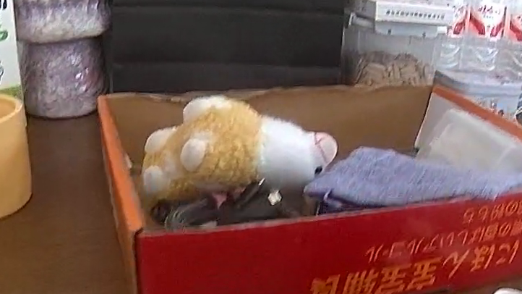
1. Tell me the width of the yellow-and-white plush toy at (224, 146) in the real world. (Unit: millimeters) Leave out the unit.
57
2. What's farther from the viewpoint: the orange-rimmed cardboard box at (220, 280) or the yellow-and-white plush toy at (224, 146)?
yellow-and-white plush toy
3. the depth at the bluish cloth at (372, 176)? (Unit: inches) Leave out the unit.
14.4
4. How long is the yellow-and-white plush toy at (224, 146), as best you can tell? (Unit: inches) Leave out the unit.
5.2
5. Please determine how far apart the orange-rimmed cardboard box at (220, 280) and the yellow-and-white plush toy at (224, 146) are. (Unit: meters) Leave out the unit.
0.110
